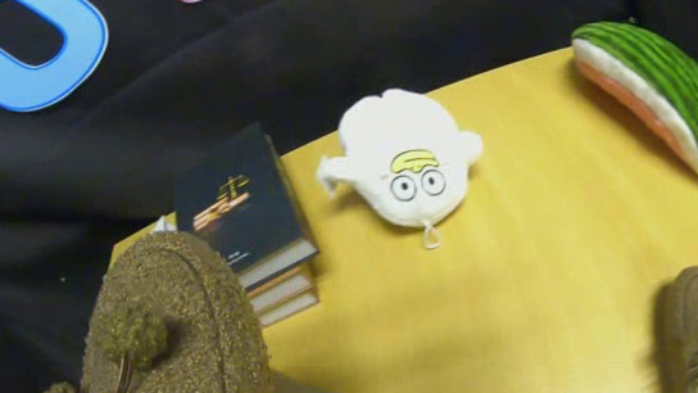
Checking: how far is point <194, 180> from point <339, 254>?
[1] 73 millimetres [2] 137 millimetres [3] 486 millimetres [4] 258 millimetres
[4] 258 millimetres
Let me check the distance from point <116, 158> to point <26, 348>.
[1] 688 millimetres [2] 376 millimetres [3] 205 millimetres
[1] 688 millimetres
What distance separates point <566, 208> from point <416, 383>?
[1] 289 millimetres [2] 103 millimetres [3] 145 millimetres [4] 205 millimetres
[1] 289 millimetres
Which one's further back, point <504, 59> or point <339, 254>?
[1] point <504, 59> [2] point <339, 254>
[1] point <504, 59>
